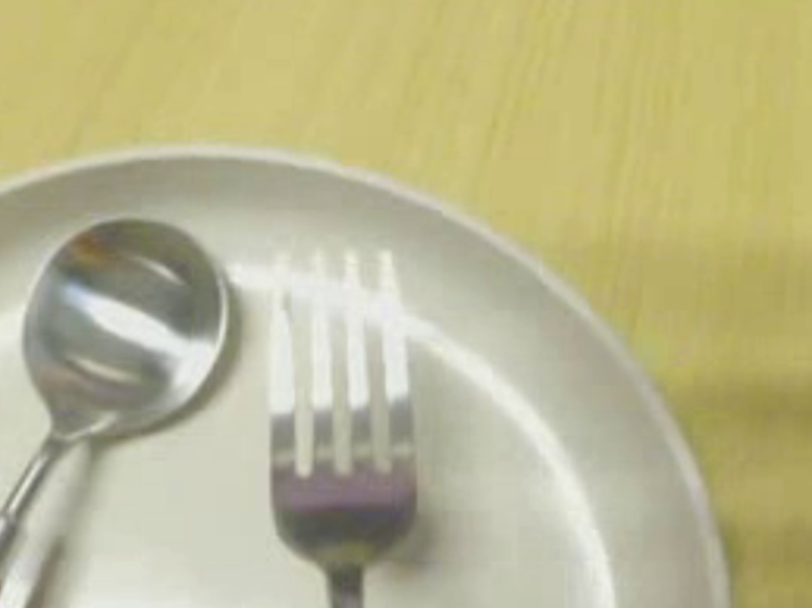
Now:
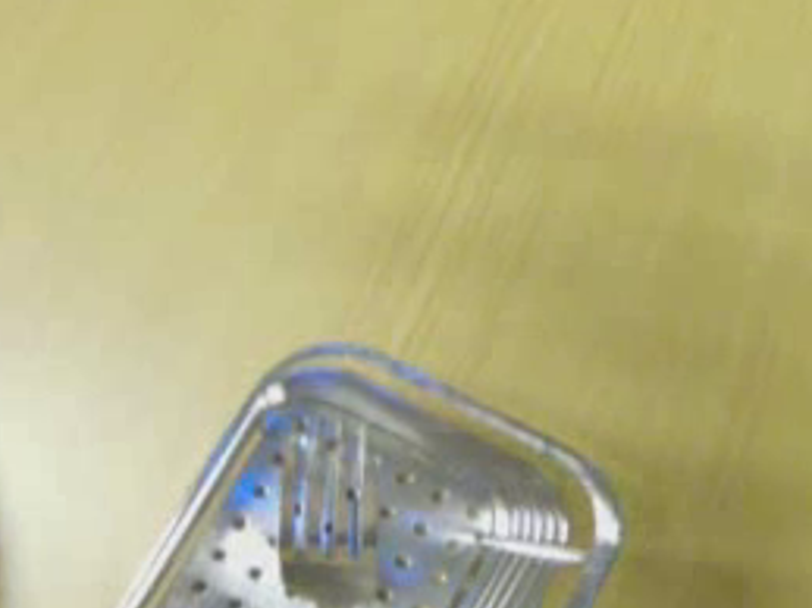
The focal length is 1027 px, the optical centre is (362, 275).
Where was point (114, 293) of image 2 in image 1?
[708, 177]
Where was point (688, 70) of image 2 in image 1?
out of view
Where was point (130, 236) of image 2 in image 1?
[699, 123]
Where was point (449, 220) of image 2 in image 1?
out of view
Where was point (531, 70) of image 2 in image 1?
out of view
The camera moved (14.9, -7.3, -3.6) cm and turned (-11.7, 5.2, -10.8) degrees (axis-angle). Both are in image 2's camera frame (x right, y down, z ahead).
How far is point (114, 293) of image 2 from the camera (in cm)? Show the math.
Match in image 1: (708, 177)
Lens distortion: too large to triangulate
Estimated depth ≈ 29.4 cm
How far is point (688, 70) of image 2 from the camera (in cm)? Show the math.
Match in image 1: out of view, so can't triangulate
Estimated depth ≈ 32.6 cm
